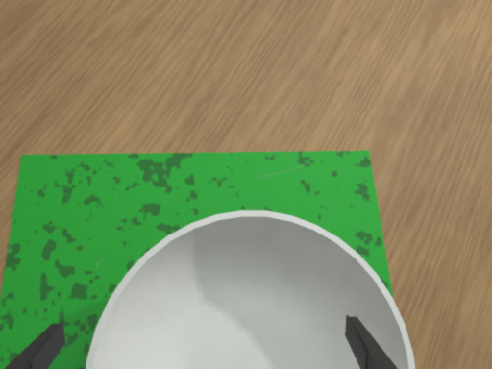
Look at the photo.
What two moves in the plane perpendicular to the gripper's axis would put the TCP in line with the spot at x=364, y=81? right by 0.102 m / up by 0.082 m
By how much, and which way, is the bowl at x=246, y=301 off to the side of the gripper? right by 0.015 m
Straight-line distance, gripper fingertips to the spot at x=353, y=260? about 0.094 m
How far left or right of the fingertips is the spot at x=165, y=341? left by 0.028 m
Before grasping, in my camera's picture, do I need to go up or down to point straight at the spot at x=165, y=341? down
